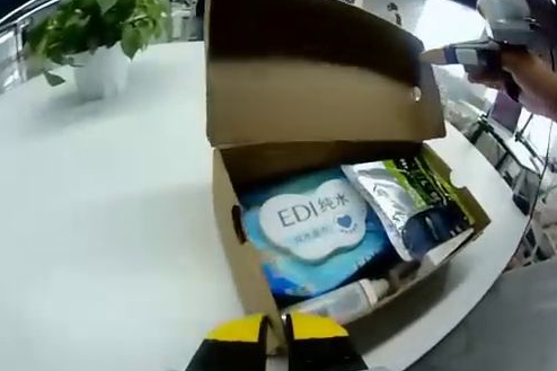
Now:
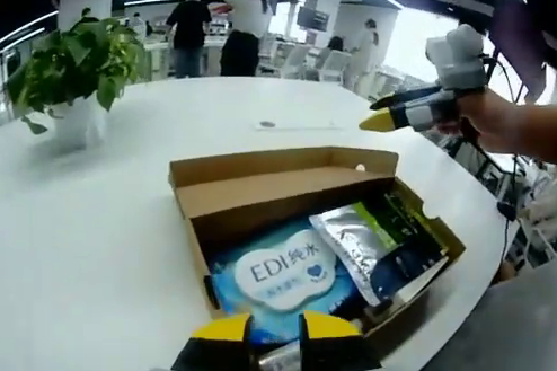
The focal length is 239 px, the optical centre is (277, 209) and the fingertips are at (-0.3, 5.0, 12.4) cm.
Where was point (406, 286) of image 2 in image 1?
[435, 249]
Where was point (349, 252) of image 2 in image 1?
[381, 205]
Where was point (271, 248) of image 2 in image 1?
[300, 194]
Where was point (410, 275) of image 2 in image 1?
[440, 238]
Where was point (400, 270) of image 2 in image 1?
[430, 231]
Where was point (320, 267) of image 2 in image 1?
[350, 219]
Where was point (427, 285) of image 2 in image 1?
[454, 253]
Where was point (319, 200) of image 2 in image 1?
[352, 150]
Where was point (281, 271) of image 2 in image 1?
[310, 218]
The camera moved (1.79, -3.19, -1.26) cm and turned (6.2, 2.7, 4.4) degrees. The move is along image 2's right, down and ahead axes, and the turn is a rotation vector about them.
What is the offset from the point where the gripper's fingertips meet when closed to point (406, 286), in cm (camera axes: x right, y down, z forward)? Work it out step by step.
Match in image 1: (435, 249)
Lens distortion: too large to triangulate
Depth ≈ 21.1 cm
Right of the camera ≈ 13.3 cm
Down from the camera ≈ 8.0 cm
Offset = (right, down, depth) - fingertips = (13.3, 8.0, 21.1) - (-0.3, 5.0, 12.4) = (13.6, 3.0, 8.7) cm
Between the fingers? no
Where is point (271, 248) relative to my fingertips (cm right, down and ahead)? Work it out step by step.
Match in image 1: (300, 194)
Lens distortion: small
Without the rotation = (300, 194) rotated by (-6.2, -2.7, -4.4) degrees = (288, 219)
Disparity in y = 219 - 248 = -29 px
Pixels from centre = 219 - 209 = 10 px
Depth = (focal length * move down - pixels from centre * move ahead) / disparity = (239 * (-3.19) - 10 * (-1.26)) / (-29) = (-762.41 - (-12.6)) / (-29) = -749.81 / (-29) = 25.9 cm
Right of the camera = (x - centre x) * depth / focal length = (271 - 277) * 25.9 / 239 = -0.7 cm
Down from the camera = (y - centre y) * depth / focal length = (248 - 209) * 25.9 / 239 = 4.2 cm
Offset = (right, down, depth) - fingertips = (-0.7, 4.2, 25.9) - (-0.3, 5.0, 12.4) = (-0.4, -0.8, 13.5) cm
Between the fingers? no
